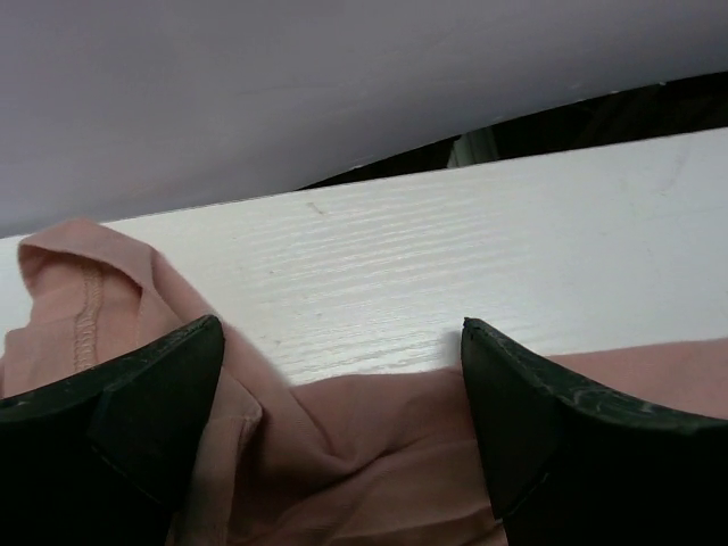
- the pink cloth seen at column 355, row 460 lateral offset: 6 mm right
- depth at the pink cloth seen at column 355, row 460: 132 mm
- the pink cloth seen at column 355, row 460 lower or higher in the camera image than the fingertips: lower
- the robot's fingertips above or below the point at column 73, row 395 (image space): above
